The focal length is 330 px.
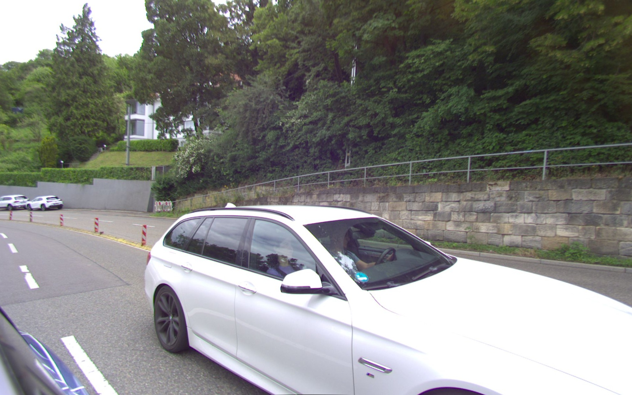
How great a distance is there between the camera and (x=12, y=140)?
6180 cm

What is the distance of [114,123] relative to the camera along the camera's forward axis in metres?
53.5

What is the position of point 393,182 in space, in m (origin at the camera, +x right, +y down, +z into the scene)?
(3.42, -0.57, 13.64)

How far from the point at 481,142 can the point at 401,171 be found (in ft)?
10.2

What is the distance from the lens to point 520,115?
10.5m

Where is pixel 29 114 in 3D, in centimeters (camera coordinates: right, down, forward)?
(-6278, -1788, 7322)

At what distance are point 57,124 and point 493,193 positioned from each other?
58.8 metres

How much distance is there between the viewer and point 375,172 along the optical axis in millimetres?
14271

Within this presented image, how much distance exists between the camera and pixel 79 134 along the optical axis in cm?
5431

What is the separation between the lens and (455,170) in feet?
39.2

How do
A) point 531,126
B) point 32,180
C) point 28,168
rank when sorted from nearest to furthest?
point 531,126
point 32,180
point 28,168

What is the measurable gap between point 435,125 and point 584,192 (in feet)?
17.1

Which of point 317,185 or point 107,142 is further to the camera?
point 107,142

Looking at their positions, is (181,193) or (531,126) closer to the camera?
(531,126)

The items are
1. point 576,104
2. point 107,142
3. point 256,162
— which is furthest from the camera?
point 107,142

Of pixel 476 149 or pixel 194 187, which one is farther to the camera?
pixel 194 187

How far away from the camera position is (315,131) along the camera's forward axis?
16.2 m

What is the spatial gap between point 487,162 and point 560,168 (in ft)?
6.95

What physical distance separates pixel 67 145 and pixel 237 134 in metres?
48.4

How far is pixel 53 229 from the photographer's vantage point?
18.3 m

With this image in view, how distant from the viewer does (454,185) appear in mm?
10316

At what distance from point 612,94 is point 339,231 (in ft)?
28.7

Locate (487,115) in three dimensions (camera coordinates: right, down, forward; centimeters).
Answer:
(599, -267, 1113)
